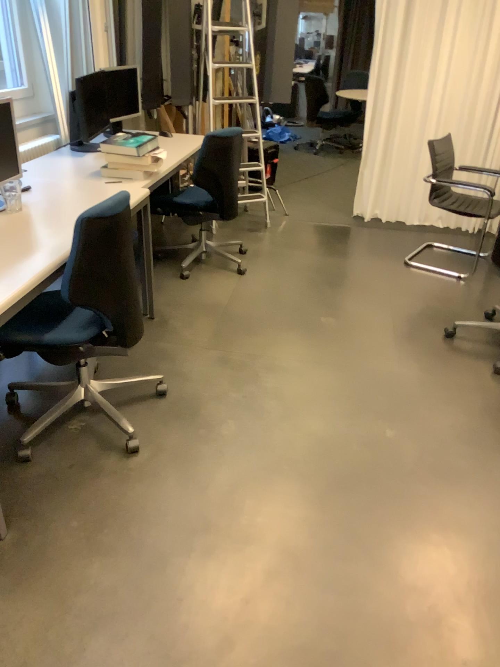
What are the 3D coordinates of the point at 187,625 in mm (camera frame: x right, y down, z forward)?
(-170, 828, 1526)

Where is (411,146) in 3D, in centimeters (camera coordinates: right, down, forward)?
(135, -150, 457)

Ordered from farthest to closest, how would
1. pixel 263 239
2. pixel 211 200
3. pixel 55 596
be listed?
pixel 263 239 > pixel 211 200 > pixel 55 596

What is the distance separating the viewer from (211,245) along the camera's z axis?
4.22m

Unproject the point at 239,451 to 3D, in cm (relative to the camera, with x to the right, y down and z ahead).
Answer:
(-4, 49, 217)

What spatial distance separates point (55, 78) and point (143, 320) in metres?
2.31

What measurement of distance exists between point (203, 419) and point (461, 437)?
1077mm

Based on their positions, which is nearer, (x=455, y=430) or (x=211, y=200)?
(x=455, y=430)

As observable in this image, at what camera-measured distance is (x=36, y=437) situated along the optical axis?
217 centimetres

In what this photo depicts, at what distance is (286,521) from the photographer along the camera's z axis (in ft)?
6.08

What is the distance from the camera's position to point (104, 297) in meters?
1.96

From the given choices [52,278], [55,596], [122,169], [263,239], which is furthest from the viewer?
[263,239]

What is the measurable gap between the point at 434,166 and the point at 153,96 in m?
2.20

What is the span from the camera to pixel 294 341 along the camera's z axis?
2.96 meters

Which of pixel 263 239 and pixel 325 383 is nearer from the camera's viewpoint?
pixel 325 383

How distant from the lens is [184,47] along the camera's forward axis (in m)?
4.09

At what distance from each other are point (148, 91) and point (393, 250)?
7.31 feet

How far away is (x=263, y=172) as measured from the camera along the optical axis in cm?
495

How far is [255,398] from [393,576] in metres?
1.00

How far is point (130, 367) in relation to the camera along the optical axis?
2.64 metres

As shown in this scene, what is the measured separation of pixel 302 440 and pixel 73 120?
3000 mm

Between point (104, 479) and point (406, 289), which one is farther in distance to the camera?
point (406, 289)

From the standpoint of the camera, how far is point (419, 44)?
14.0 ft
